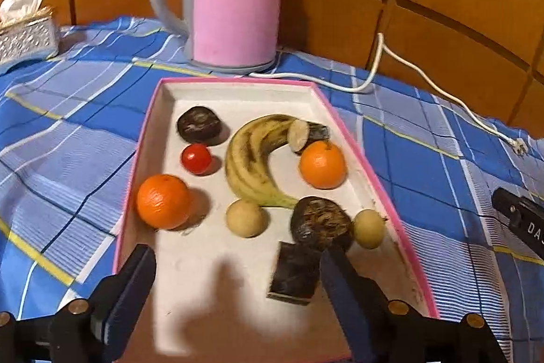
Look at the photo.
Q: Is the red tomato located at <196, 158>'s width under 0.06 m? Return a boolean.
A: True
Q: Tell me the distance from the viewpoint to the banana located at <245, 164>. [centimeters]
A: ~22 cm
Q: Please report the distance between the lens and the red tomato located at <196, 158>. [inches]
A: ~9 in
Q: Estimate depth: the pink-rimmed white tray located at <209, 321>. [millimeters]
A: ~153 mm
